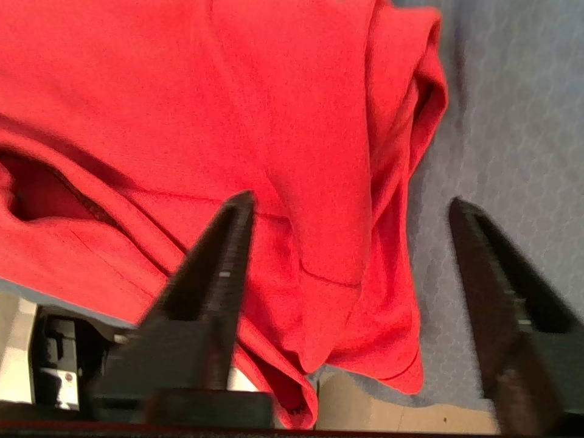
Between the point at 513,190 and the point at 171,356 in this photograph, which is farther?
the point at 513,190

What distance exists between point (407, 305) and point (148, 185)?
116 millimetres

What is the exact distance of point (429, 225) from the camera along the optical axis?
163 millimetres

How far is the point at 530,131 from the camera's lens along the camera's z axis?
0.145 meters

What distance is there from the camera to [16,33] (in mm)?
154

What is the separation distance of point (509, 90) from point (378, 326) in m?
0.109

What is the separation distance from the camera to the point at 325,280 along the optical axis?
0.144 meters

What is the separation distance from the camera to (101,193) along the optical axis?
15.5cm

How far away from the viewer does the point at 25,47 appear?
0.155m

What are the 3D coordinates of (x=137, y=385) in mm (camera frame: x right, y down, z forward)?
(-24, 26, 62)

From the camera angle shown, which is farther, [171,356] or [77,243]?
[77,243]

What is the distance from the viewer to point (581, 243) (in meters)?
0.153

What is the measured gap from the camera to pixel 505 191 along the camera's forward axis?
0.153 metres

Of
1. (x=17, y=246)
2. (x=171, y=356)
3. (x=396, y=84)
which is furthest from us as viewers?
(x=17, y=246)

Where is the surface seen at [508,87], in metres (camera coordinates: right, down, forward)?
(0.083, -0.051, 0.143)

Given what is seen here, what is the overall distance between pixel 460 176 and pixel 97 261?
15.4cm

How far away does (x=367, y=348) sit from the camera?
170 millimetres

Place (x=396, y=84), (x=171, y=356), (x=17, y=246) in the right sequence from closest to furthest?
(x=171, y=356) < (x=396, y=84) < (x=17, y=246)

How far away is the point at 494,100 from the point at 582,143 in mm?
38

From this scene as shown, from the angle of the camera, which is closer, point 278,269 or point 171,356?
point 171,356

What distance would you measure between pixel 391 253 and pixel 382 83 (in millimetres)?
68

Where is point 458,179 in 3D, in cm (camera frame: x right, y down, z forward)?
(6.8, -1.6, 15.5)

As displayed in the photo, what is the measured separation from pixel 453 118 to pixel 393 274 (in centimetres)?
6.7
